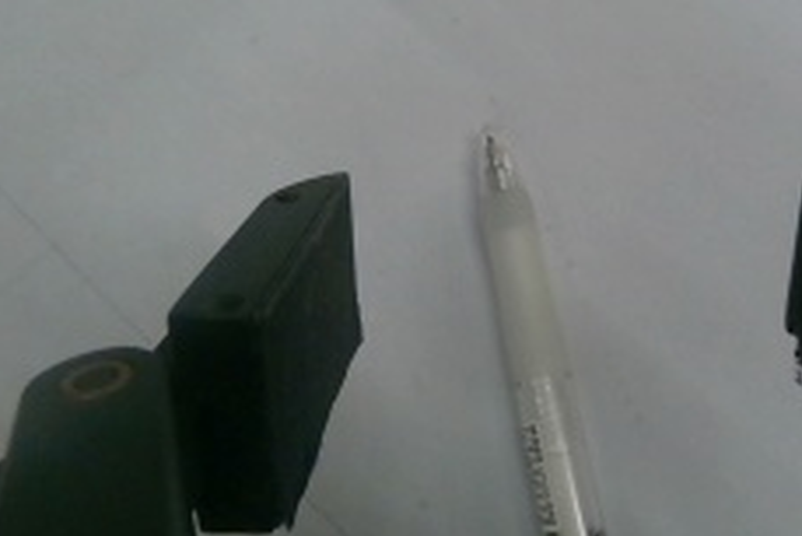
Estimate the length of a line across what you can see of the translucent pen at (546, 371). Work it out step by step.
Real span ~ 1.4 cm
Edges: (505, 382), (570, 365)
Span in the image = sqrt((570 - 505)**2 + (382 - 365)**2) = 67 px
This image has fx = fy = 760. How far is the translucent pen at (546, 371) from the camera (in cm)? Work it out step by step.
Depth = focal length * real span / span in the image = 760 * 1.4 / 67 = 15.9 cm
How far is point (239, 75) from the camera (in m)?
0.17
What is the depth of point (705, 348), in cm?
16.6
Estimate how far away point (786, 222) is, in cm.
17.6
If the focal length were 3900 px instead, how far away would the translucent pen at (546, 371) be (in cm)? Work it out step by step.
Depth = focal length * real span / span in the image = 3900 * 1.4 / 67 = 81.5 cm
